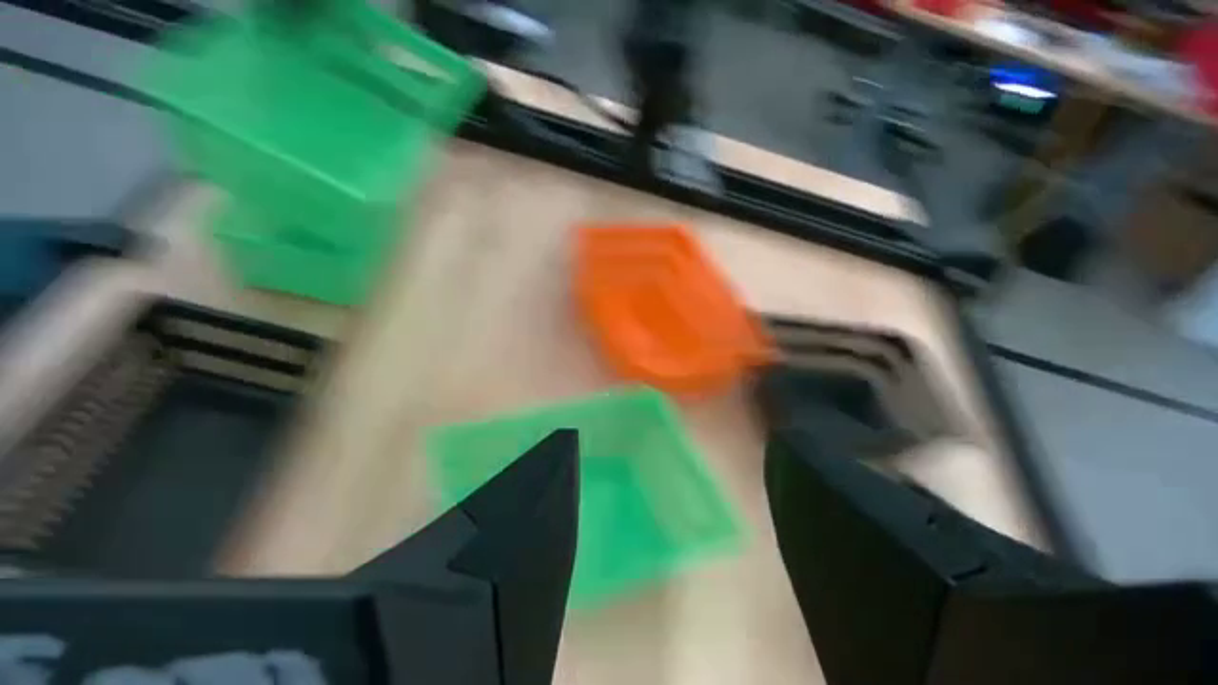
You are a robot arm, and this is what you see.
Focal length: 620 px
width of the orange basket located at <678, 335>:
0.16m
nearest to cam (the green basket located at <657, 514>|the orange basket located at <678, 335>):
the green basket
